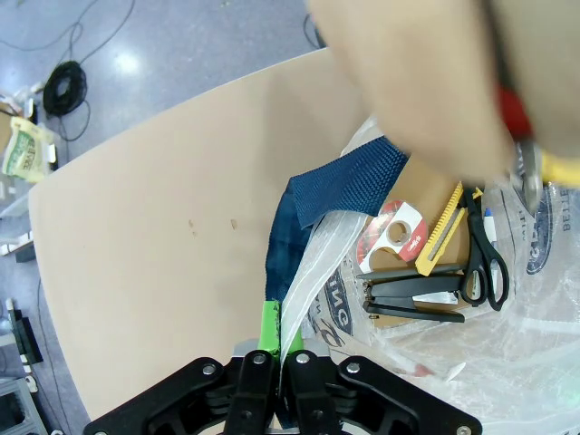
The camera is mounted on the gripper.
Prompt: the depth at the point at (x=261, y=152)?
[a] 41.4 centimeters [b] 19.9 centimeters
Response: a

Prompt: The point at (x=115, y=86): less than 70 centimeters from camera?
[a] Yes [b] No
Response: b

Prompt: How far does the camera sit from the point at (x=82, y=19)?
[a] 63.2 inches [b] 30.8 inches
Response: a

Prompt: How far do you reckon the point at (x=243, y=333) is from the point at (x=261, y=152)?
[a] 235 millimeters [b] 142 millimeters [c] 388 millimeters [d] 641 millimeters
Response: a

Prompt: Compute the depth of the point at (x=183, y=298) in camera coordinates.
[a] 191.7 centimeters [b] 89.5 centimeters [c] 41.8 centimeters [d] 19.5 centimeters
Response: c

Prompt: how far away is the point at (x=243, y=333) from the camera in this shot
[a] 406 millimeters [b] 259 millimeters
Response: a

